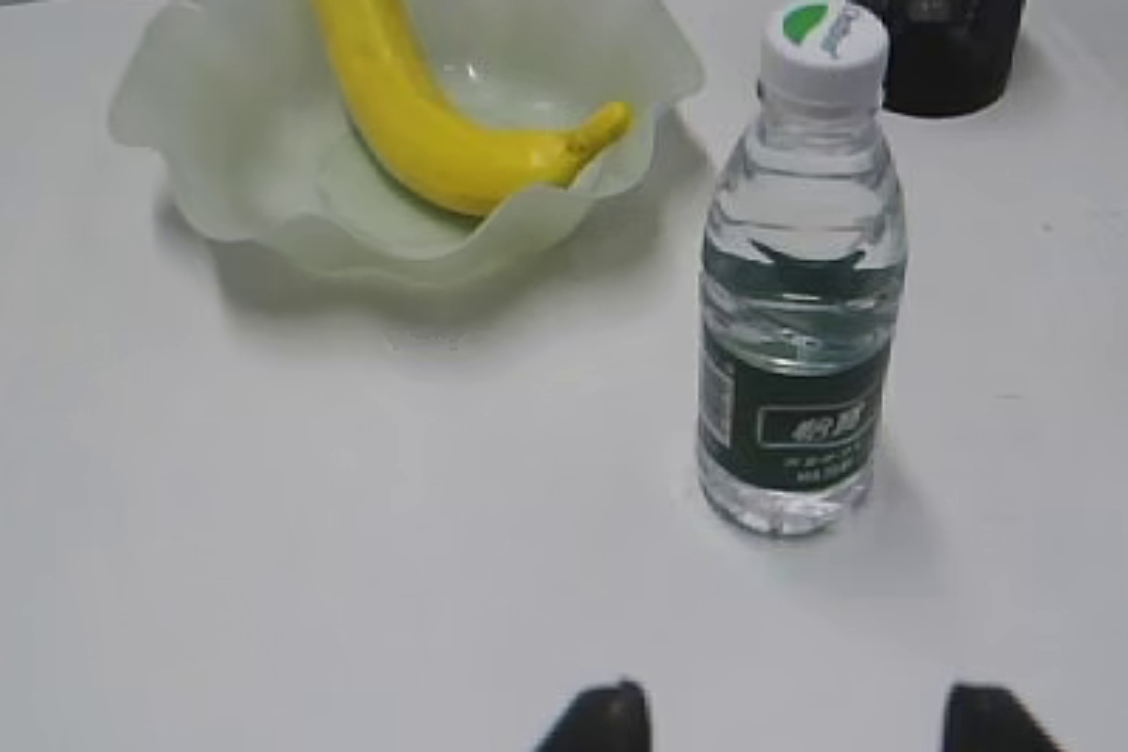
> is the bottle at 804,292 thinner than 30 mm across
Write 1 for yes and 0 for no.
0
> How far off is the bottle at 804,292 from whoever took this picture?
approximately 15 in
